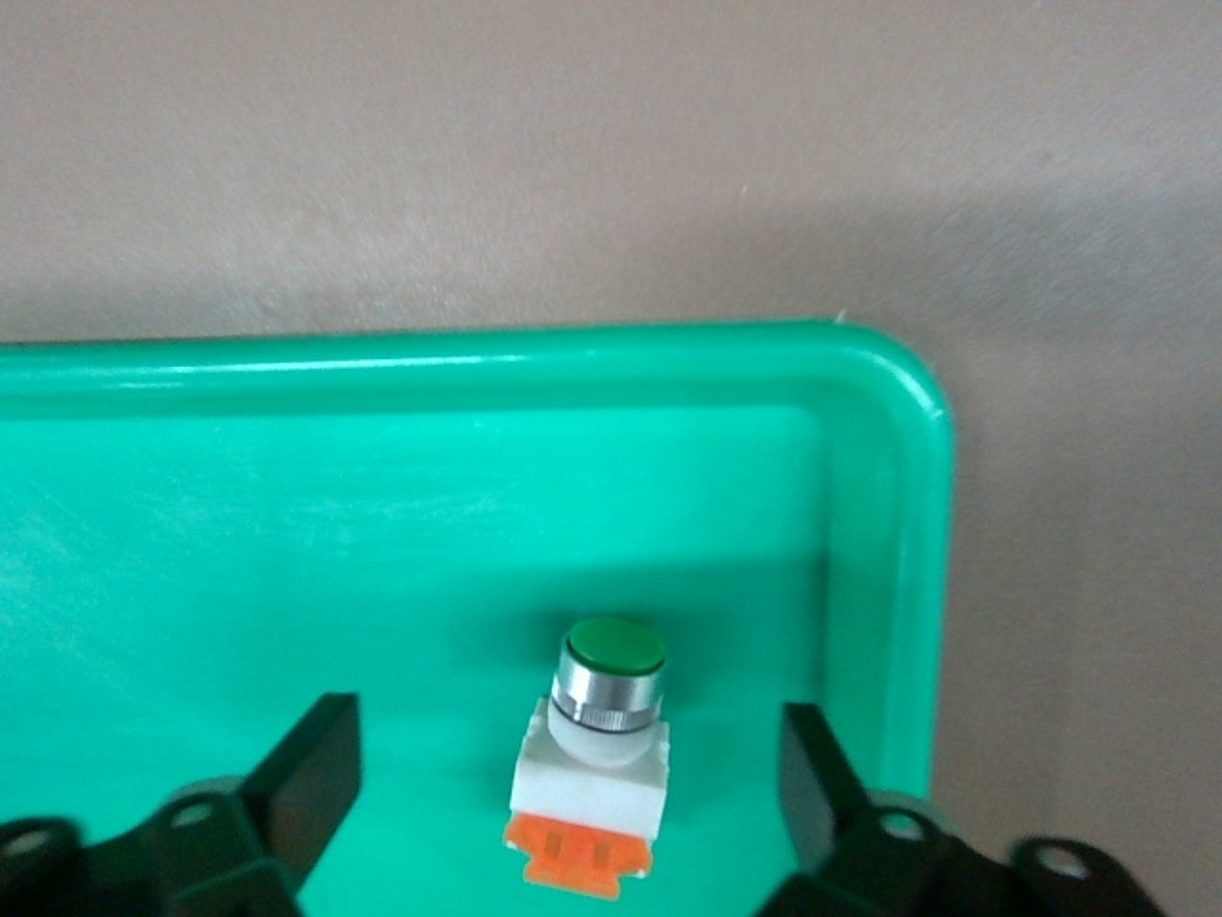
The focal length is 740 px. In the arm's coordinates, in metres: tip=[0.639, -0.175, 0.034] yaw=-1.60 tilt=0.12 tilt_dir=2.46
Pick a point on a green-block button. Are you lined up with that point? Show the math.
Green-block button: pixel (608, 644)
Where the gripper would land: (575, 725)
Offset right in the picture ≈ 0.008 m
Offset up in the picture ≈ 0.015 m
Picture right, in the arm's axes = (cos(yaw), sin(yaw)) = (cos(-1.60), sin(-1.60)) = (-0.029, -1.000)
Picture up, in the arm's axes = (-sin(yaw), cos(yaw)) = (1.000, -0.029)
Move = offset right * picture right + offset up * picture up = 0.008 * (-0.029, -1.000) + 0.015 * (1.000, -0.029) = (0.015, -0.008) m
Goal = tip + move = (0.639, -0.175) + (0.015, -0.008) = (0.654, -0.183) m
Length of the move = sqrt(0.015^2 + (-0.008)^2) = 0.017 m
Lined up (within 0.02 m)? 0.017 < 0.02, so yes
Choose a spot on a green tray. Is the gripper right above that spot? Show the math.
Green tray: pixel (252, 526)
Where the gripper would land: (575, 725)
Offset right in the picture ≈ -0.089 m
Offset up in the picture ≈ 0.040 m
Picture right, in the arm's axes = (cos(yaw), sin(yaw)) = (cos(-1.60), sin(-1.60)) = (-0.029, -1.000)
Picture up, in the arm's axes = (-sin(yaw), cos(yaw)) = (1.000, -0.029)
Move = offset right * picture right + offset up * picture up = -0.089 * (-0.029, -1.000) + 0.040 * (1.000, -0.029) = (0.043, 0.088) m
Goal = tip + move = (0.639, -0.175) + (0.043, 0.088) = (0.682, -0.087) m
Length of the move = sqrt(0.043^2 + 0.088^2) = 0.098 m
Lined up (within 0.02 m)? 0.098 >= 0.02, so no
